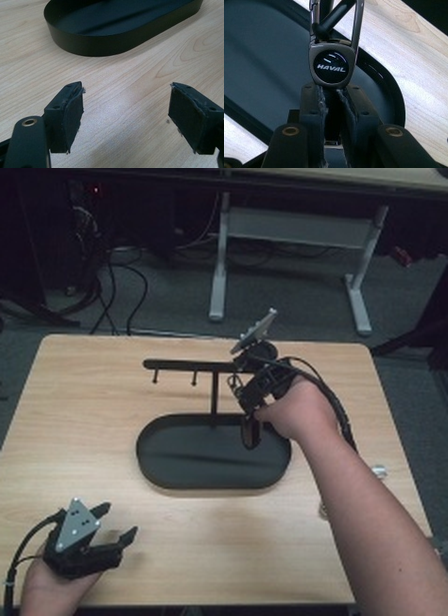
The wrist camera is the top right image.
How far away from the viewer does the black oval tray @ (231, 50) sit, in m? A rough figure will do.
Around 0.26 metres
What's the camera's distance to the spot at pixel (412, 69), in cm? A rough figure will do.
Around 29 centimetres
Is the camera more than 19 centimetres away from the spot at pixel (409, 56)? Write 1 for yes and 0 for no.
1
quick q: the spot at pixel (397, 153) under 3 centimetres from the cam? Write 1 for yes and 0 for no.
0
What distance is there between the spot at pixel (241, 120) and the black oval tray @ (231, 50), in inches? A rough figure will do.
Around 4 inches
